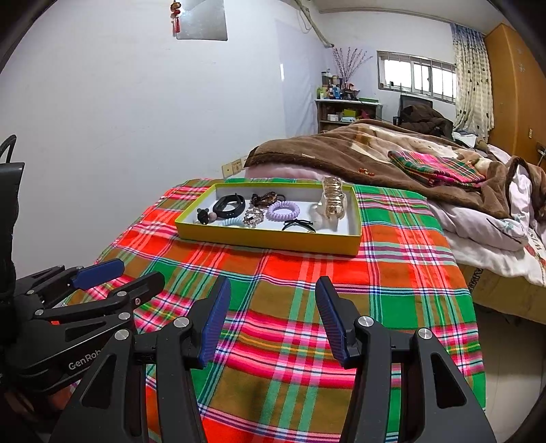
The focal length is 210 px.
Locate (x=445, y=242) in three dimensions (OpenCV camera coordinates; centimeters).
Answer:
(28.3, 2.2, 25.3)

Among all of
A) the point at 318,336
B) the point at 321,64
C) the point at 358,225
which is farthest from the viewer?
the point at 321,64

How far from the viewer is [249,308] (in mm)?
209

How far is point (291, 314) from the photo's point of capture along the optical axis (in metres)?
0.201

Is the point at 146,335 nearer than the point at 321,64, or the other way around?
the point at 146,335

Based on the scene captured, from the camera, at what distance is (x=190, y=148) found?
1064mm

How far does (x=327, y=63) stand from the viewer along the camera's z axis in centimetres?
200.2

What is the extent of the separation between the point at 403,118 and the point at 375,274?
2.425 m

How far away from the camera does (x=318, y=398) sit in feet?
0.411

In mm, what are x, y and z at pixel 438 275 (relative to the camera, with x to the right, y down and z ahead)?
(218, 61, 204)

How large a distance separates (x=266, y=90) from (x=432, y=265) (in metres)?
1.653

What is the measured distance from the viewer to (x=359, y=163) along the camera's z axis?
2.049ft

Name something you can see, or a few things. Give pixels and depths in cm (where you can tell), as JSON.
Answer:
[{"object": "shallow yellow box", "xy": [266, 240], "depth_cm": 28.1}, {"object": "purple coil hair tie", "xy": [283, 210]}, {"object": "brown bead bracelet", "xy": [264, 198]}, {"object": "sparkly brooch", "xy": [253, 217], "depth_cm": 34.8}, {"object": "black hair tie", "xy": [299, 222]}, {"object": "black wristband", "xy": [229, 205]}]

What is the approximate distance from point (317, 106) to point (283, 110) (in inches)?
29.96

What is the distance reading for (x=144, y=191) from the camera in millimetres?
912

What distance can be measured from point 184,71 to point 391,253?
1.238m

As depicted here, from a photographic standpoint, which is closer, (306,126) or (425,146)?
(425,146)

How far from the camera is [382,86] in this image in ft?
6.143
